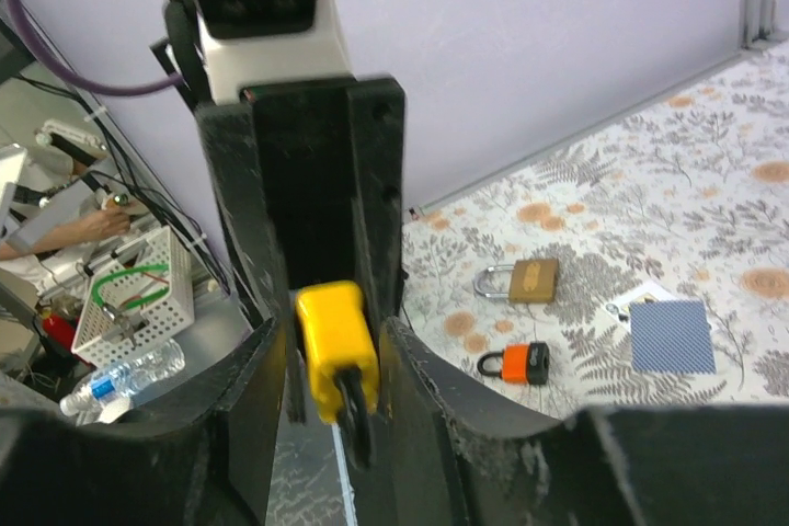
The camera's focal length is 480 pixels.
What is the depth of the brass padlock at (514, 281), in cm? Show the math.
Real span: about 10.4 cm
Edges: (475, 281), (556, 281)
Span in the image = 556 - 475 = 81 px
Depth = focal length * real span / span in the image = 480 * 10.4 / 81 = 61.6 cm
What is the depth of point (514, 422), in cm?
6.6
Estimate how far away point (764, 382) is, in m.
0.393
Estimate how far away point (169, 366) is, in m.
0.769
